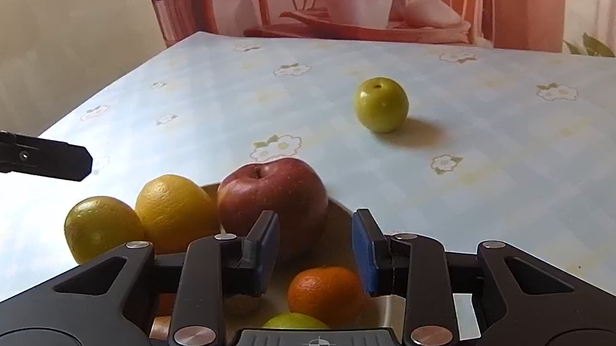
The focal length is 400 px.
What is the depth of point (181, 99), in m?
0.48
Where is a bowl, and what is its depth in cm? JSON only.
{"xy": [331, 249], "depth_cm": 23.1}
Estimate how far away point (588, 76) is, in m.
0.36
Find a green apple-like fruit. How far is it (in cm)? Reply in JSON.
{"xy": [382, 104], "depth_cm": 32.7}
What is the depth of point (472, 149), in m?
0.30
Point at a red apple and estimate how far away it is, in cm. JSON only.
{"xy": [286, 186], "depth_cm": 21.2}
